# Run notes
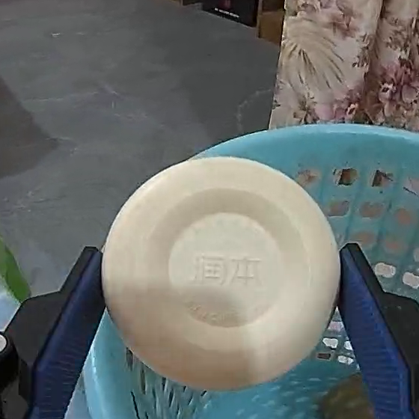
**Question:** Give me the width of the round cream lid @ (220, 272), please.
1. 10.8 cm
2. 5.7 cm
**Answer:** 2

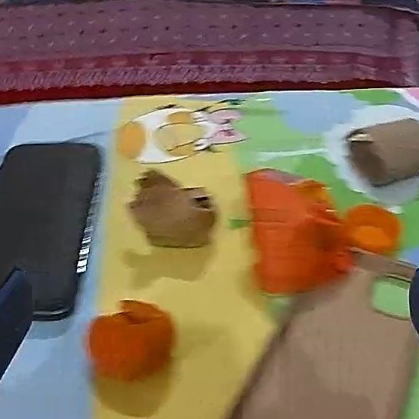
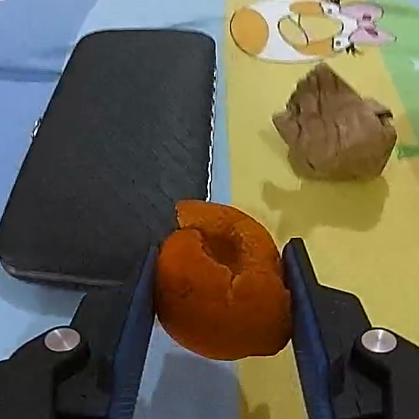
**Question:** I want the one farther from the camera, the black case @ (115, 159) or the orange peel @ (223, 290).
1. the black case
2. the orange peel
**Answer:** 1

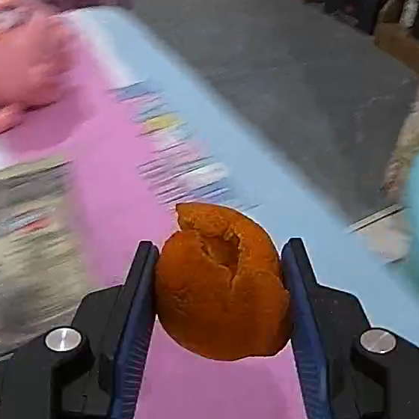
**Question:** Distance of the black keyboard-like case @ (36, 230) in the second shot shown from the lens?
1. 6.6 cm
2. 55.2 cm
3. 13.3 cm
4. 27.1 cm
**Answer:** 4

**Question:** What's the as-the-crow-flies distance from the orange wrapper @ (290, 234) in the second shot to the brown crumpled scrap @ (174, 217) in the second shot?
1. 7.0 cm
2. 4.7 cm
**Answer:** 1

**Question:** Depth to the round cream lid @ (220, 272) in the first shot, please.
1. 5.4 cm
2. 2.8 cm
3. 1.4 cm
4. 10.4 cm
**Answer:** 4

